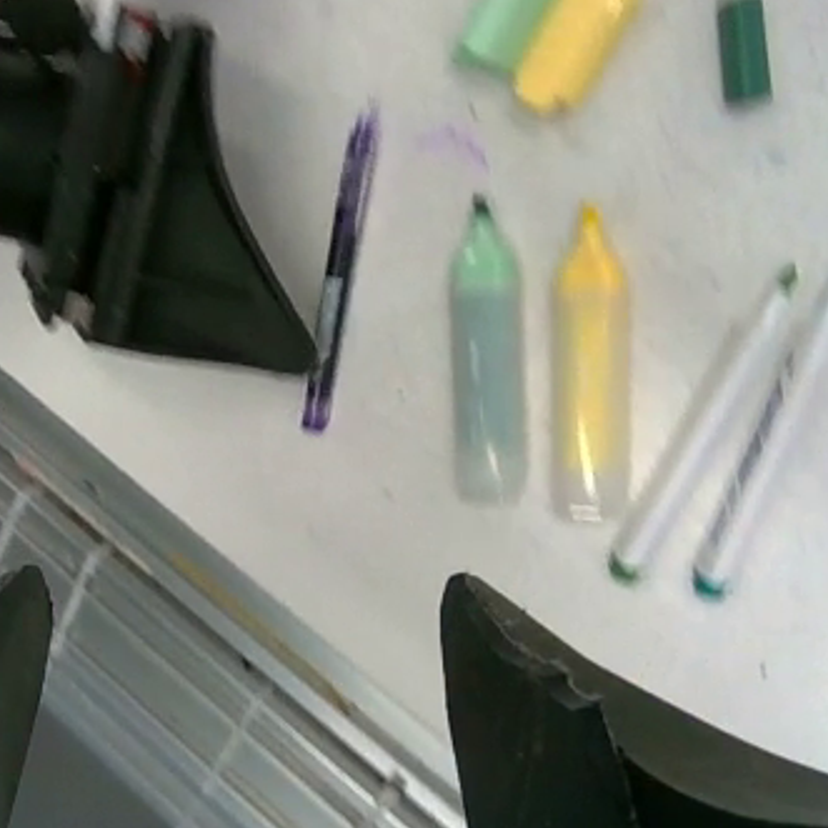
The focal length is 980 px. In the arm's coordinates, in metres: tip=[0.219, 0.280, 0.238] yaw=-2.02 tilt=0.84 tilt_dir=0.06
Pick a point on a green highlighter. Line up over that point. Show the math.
Green highlighter: pixel (486, 346)
Spot straight below the gripper: (562, 437)
Gap right in the picture ~ -0.027 m
Gap up in the picture ~ 0.030 m
Picture right, in the arm's axes = (cos(yaw), sin(yaw)) = (cos(-2.02), sin(-2.02)) = (-0.434, -0.901)
Picture up, in the arm's axes = (-sin(yaw), cos(yaw)) = (0.901, -0.434)
Move = gap right * picture right + gap up * picture up = -0.027 * (-0.434, -0.901) + 0.030 * (0.901, -0.434) = (0.039, 0.011) m
New position = tip + move = (0.219, 0.280) + (0.039, 0.011) = (0.258, 0.291) m
Distance to move = sqrt(0.039**2 + 0.011**2) = 0.041 m
Lined up to begin with (within 0.02 m)? 0.041 >= 0.02, so no
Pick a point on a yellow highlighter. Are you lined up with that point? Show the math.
Yellow highlighter: pixel (596, 358)
Spot straight below the gripper: (562, 437)
Gap right in the picture ~ 0.010 m
Gap up in the picture ~ 0.027 m
Picture right, in the arm's axes = (cos(yaw), sin(yaw)) = (cos(-2.02), sin(-2.02)) = (-0.434, -0.901)
Picture up, in the arm's axes = (-sin(yaw), cos(yaw)) = (0.901, -0.434)
Move = gap right * picture right + gap up * picture up = 0.010 * (-0.434, -0.901) + 0.027 * (0.901, -0.434) = (0.020, -0.021) m
New position = tip + move = (0.219, 0.280) + (0.020, -0.021) = (0.239, 0.259) m
Distance to move = sqrt(0.020**2 + (-0.021)**2) = 0.029 m
Lined up (within 0.02 m)? 0.029 >= 0.02, so no
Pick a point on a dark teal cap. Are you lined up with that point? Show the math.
Dark teal cap: pixel (741, 41)
Spot straight below the gripper: (562, 437)
Gap right in the picture ~ 0.046 m
Gap up in the picture ~ 0.121 m
Picture right, in the arm's axes = (cos(yaw), sin(yaw)) = (cos(-2.02), sin(-2.02)) = (-0.434, -0.901)
Picture up, in the arm's axes = (-sin(yaw), cos(yaw)) = (0.901, -0.434)
Move = gap right * picture right + gap up * picture up = 0.046 * (-0.434, -0.901) + 0.121 * (0.901, -0.434) = (0.089, -0.094) m
New position = tip + move = (0.219, 0.280) + (0.089, -0.094) = (0.308, 0.186) m
Distance to move = sqrt(0.089**2 + (-0.094)**2) = 0.129 m
Lined up (within 0.02 m)? 0.129 >= 0.02, so no
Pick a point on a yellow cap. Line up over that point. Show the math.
Yellow cap: pixel (579, 33)
Spot straight below the gripper: (562, 437)
Gap right in the picture ~ 0.001 m
Gap up in the picture ~ 0.126 m
Picture right, in the arm's axes = (cos(yaw), sin(yaw)) = (cos(-2.02), sin(-2.02)) = (-0.434, -0.901)
Picture up, in the arm's axes = (-sin(yaw), cos(yaw)) = (0.901, -0.434)
Move = gap right * picture right + gap up * picture up = 0.001 * (-0.434, -0.901) + 0.126 * (0.901, -0.434) = (0.113, -0.056) m
New position = tip + move = (0.219, 0.280) + (0.113, -0.056) = (0.332, 0.224) m
Distance to move = sqrt(0.113**2 + (-0.056)**2) = 0.126 m
Lined up to begin with (within 0.02 m)? 0.126 >= 0.02, so no
